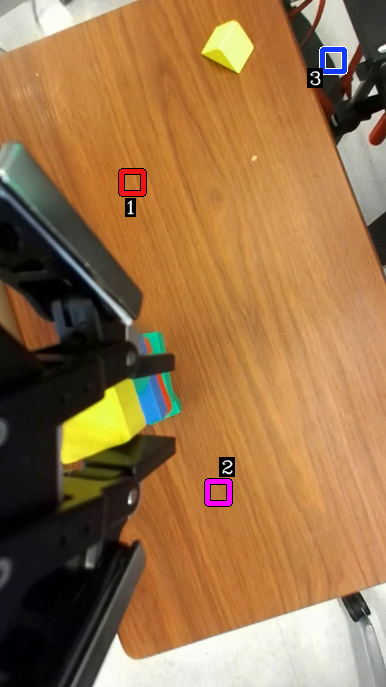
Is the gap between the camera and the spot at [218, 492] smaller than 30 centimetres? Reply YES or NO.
NO
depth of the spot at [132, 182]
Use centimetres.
37.6 centimetres
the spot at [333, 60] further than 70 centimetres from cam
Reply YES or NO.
YES
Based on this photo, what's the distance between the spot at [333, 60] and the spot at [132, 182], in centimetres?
99.3 centimetres
